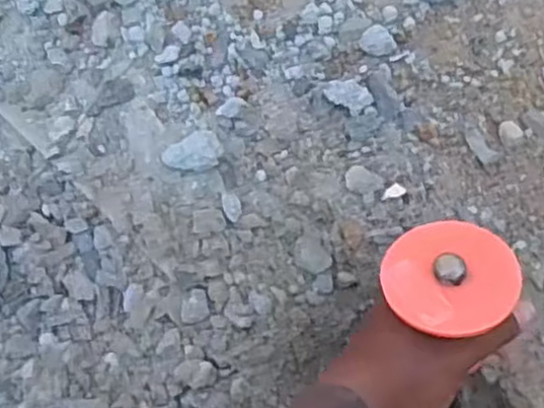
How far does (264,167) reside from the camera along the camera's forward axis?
59.9cm

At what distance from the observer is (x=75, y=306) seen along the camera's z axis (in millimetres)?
558

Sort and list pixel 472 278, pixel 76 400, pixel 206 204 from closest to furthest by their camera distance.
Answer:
pixel 472 278 → pixel 76 400 → pixel 206 204

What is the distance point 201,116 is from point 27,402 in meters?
0.26

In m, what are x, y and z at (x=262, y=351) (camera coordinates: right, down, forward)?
(-0.007, 0.108, 0.540)

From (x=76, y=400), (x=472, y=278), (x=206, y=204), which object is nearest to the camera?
(x=472, y=278)

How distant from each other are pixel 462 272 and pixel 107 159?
12.13 inches

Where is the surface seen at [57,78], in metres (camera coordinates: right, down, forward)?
(-0.186, -0.108, 0.608)

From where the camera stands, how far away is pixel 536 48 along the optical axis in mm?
600

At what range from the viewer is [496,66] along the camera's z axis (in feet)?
1.96

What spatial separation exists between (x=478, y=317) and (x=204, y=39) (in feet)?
1.12

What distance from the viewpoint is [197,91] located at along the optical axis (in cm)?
61.9

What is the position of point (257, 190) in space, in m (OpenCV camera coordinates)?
(-0.012, -0.012, 0.593)

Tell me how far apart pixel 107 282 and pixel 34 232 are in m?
0.07

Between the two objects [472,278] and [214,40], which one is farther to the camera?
[214,40]

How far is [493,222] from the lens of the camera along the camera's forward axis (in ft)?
1.91

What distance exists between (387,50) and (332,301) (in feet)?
0.69

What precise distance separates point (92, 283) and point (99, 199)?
0.07 metres

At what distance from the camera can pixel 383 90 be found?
59.2cm

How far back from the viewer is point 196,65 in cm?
62.2

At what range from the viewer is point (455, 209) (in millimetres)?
584

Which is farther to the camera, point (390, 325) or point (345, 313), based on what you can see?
point (345, 313)
